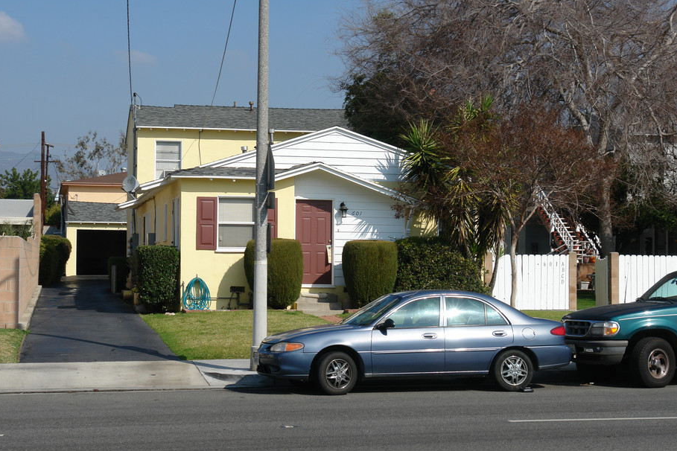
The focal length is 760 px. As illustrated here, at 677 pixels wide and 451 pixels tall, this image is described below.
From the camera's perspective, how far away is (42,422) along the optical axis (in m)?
8.51

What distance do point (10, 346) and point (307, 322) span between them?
20.5ft

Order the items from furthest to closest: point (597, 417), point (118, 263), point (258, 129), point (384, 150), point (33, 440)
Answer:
1. point (118, 263)
2. point (384, 150)
3. point (258, 129)
4. point (597, 417)
5. point (33, 440)

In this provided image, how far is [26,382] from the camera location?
36.2 ft

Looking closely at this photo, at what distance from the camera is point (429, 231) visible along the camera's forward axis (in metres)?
21.5

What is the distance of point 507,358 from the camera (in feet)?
36.3

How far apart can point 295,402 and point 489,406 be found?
8.30ft

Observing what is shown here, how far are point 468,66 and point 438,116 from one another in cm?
190

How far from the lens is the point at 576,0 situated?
76.1 feet

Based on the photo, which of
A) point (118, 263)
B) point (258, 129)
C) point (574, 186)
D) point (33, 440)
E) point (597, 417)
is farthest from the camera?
point (118, 263)

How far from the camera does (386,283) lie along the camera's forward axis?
64.1 ft

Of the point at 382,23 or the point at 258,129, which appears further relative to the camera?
the point at 382,23

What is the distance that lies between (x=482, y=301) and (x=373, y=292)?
27.3 ft

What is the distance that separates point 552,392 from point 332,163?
1204cm

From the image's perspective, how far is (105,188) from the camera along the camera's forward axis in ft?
156

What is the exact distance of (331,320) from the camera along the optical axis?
1773cm

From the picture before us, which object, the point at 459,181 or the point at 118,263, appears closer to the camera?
the point at 459,181

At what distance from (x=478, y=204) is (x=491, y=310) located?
8572mm

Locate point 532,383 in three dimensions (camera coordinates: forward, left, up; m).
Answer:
(12.08, -3.08, -2.51)

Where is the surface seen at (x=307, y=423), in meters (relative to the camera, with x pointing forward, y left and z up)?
(8.57, 0.36, -2.25)

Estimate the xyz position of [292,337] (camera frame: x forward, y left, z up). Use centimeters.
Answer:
(1062, 65, -158)

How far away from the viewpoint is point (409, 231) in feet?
69.7

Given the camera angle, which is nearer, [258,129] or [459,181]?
[258,129]
